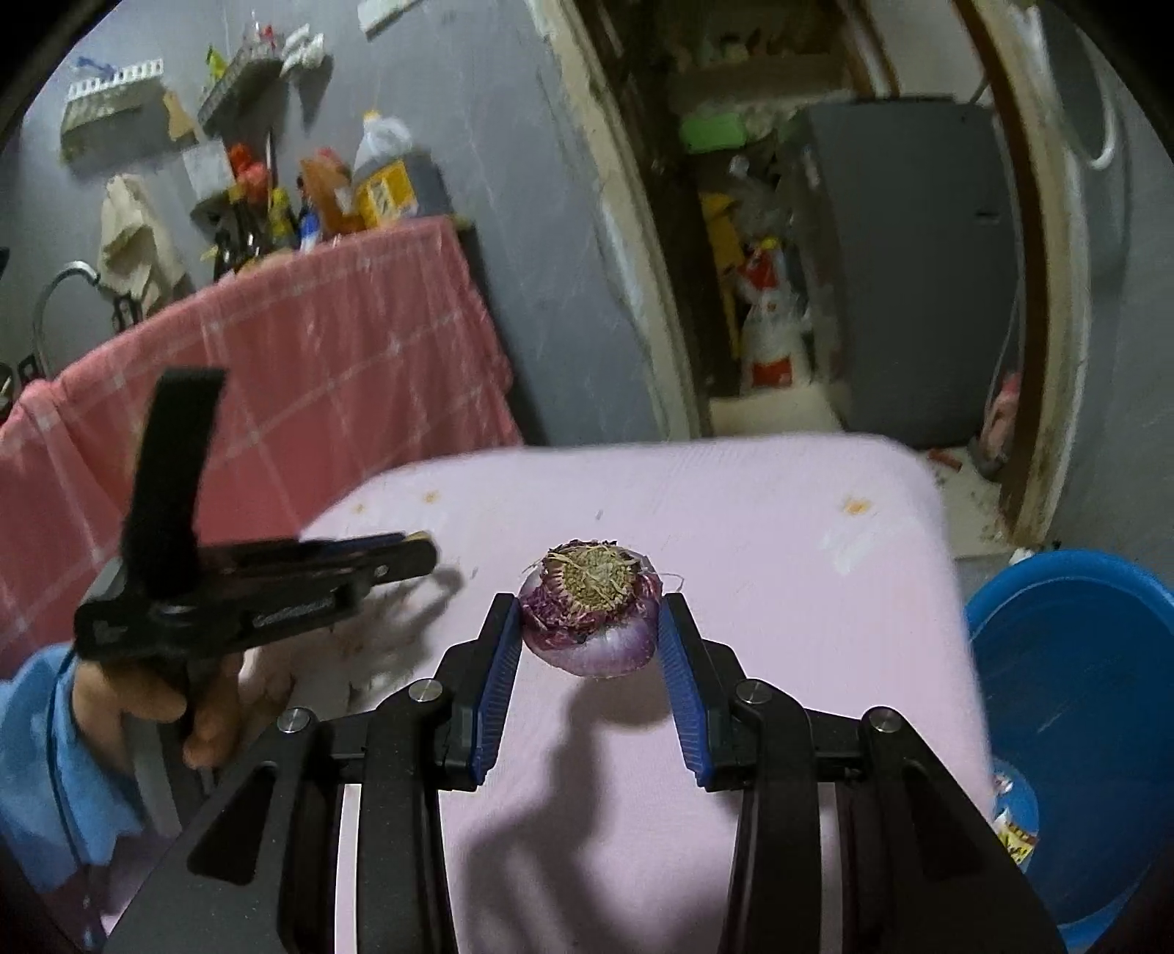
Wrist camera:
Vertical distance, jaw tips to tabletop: 3.8 centimetres
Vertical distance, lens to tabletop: 13.0 centimetres
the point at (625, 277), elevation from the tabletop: 7.9 centimetres
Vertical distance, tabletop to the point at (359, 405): 6.5 centimetres
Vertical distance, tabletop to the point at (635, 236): 13.6 centimetres
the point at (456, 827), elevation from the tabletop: 0.0 centimetres
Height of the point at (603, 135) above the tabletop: 29.8 centimetres
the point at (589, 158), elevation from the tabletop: 26.9 centimetres
